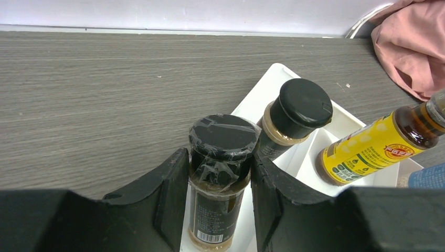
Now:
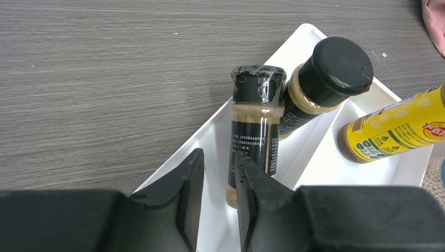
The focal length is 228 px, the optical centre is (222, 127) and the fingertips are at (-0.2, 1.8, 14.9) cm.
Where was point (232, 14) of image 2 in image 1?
[210, 57]
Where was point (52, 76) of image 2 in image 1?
[40, 123]
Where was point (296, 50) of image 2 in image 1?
[270, 87]
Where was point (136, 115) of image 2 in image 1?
[124, 155]
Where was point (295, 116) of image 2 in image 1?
[272, 149]
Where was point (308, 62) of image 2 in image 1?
[276, 101]
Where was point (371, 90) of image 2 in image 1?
[335, 120]
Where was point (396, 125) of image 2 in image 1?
[363, 148]
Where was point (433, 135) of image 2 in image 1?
[393, 155]
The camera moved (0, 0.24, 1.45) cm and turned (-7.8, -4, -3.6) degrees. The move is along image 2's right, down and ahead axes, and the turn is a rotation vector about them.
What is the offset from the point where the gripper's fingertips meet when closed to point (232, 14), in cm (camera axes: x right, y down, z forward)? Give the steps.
In image 1: (210, 57)
Lens distortion: small
Corrected for the turn = (210, 57) rotated by (7.8, 4, 3.6) degrees = (231, 21)
Parallax in y = 21 − 14 = 7 px, too small to triangulate
Estimated depth ≈ 27.1 cm
Right of the camera = (x − centre x) × depth ÷ focal length = (232 − 222) × 27.1 ÷ 228 = 1.2 cm
Down from the camera = (y − centre y) × depth ÷ focal length = (14 − 127) × 27.1 ÷ 228 = -13.4 cm
Offset = (right, down, depth) − fingertips = (1.2, -13.4, 27.1) − (-0.2, 1.8, 14.9) = (1.4, -15.2, 12.2) cm
Between the fingers? no
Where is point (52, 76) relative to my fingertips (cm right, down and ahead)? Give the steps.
In image 1: (40, 123)
Lens distortion: small
Corrected for the turn = (40, 123) rotated by (7.8, 4, 3.6) degrees = (64, 82)
Parallax in x = 64 − 52 = 12 px
Pixels from centre = 64 − 222 = -158 px
Depth = (focal length × move right − pixels from centre × move ahead) ÷ parallax = (228 × 0 − (-158) × 1.45) ÷ 12 = (0 − (-229.1)) ÷ 12 = 229.1 ÷ 12 = 19.1 cm
Right of the camera ≈ -14.4 cm
Down from the camera ≈ -4.3 cm
Offset = (right, down, depth) − fingertips = (-14.4, -4.3, 19.1) − (-0.2, 1.8, 14.9) = (-14.2, -6.1, 4.2) cm
Between the fingers? no
